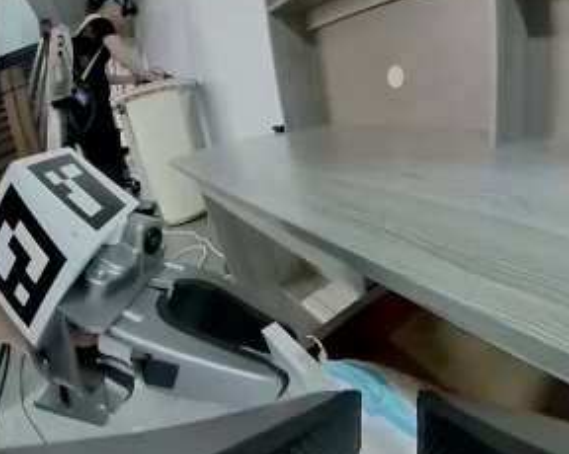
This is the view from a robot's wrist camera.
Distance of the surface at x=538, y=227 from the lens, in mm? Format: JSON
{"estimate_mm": 130}

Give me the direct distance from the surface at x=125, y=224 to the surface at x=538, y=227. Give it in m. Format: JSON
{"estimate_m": 0.251}

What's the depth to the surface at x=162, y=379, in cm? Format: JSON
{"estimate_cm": 15.2}

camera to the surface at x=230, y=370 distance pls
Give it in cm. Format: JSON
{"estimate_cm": 15.2}

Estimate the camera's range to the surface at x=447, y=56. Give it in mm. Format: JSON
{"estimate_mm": 464}

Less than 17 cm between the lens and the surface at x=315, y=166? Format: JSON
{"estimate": false}

